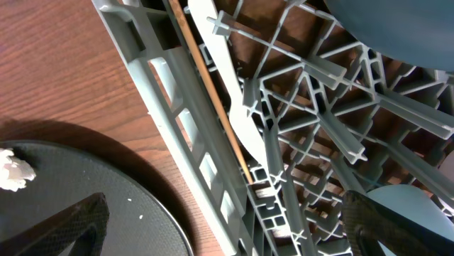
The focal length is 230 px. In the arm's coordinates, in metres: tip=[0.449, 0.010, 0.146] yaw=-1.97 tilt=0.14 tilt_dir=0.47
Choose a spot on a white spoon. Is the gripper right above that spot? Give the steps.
White spoon: at (243, 126)
Spot straight below the gripper: (239, 119)
Gap right in the picture: about 0.004 m
Gap up in the picture: about -0.006 m
Picture right, in the arm's axes = (cos(yaw), sin(yaw)) = (cos(-1.97), sin(-1.97)) = (-0.389, -0.921)
Picture up, in the arm's axes = (-sin(yaw), cos(yaw)) = (0.921, -0.389)
Move = gap right * picture right + gap up * picture up = 0.004 * (-0.389, -0.921) + (-0.006) * (0.921, -0.389) = (-0.007, -0.001) m
New position = tip + move = (0.449, 0.010) + (-0.007, -0.001) = (0.442, 0.009) m
Length of the move = sqrt((-0.007)^2 + (-0.001)^2) = 0.007 m
Lined up (within 0.02 m)? 0.007 < 0.02, so yes
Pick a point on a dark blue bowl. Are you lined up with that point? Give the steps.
Dark blue bowl: at (397, 28)
Spot straight below the gripper: (239, 119)
Gap right in the picture: about 0.087 m
Gap up in the picture: about 0.075 m
Picture right, in the arm's axes = (cos(yaw), sin(yaw)) = (cos(-1.97), sin(-1.97)) = (-0.389, -0.921)
Picture up, in the arm's axes = (-sin(yaw), cos(yaw)) = (0.921, -0.389)
Move = gap right * picture right + gap up * picture up = 0.087 * (-0.389, -0.921) + 0.075 * (0.921, -0.389) = (0.035, -0.109) m
New position = tip + move = (0.449, 0.010) + (0.035, -0.109) = (0.484, -0.099) m
Length of the move = sqrt(0.035^2 + (-0.109)^2) = 0.114 m
Lined up (within 0.02 m)? 0.114 >= 0.02, so no
